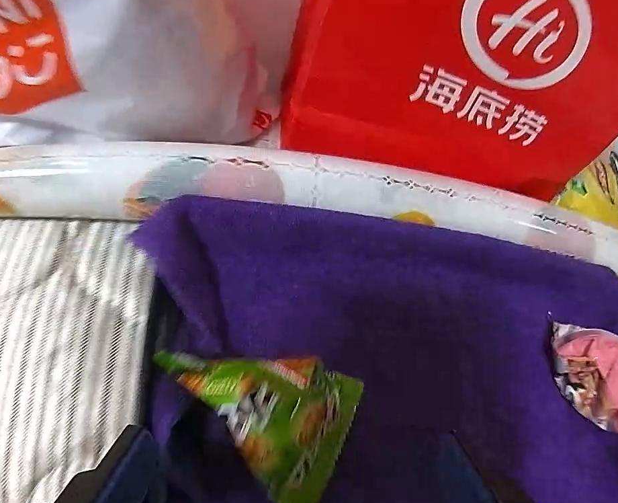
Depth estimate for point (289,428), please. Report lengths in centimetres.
~13.8 centimetres
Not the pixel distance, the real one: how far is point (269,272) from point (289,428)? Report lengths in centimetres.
~9.9 centimetres
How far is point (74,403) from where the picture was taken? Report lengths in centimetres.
~16.2 centimetres
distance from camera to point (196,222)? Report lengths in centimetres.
~20.1 centimetres
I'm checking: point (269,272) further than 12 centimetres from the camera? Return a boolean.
True
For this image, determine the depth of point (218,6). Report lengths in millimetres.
~198 millimetres
